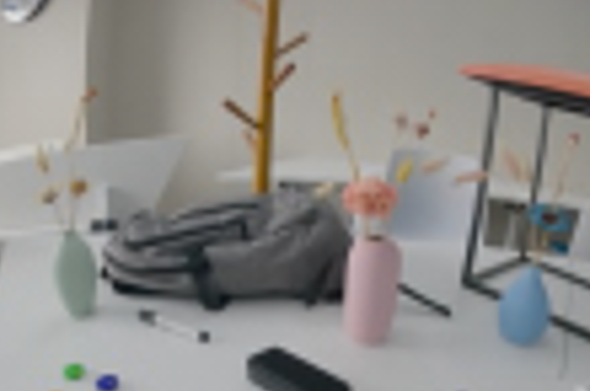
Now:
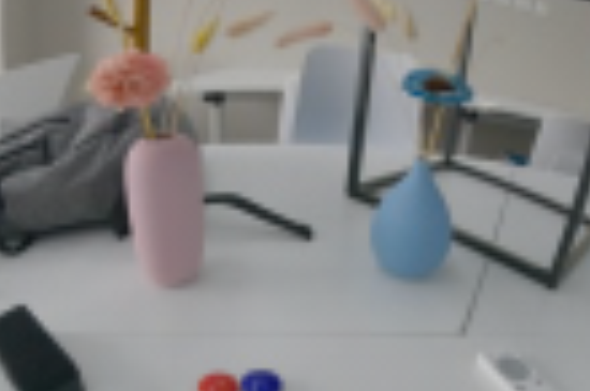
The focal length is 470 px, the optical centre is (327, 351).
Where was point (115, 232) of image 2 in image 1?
[305, 303]
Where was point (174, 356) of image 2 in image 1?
[396, 387]
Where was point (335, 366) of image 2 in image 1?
out of view
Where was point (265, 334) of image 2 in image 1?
[448, 376]
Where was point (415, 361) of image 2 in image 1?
out of view
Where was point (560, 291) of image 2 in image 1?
out of view
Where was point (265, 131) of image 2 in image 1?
hidden
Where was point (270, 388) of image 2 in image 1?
out of view
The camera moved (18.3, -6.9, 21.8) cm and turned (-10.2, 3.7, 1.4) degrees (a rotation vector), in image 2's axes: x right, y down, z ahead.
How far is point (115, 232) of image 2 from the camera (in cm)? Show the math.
In image 1: (305, 303)
Lens distortion: too large to triangulate
Depth by eye ≈ 55.4 cm
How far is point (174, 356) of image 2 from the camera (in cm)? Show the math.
In image 1: (396, 387)
Lens distortion: too large to triangulate
Depth by eye ≈ 39.1 cm
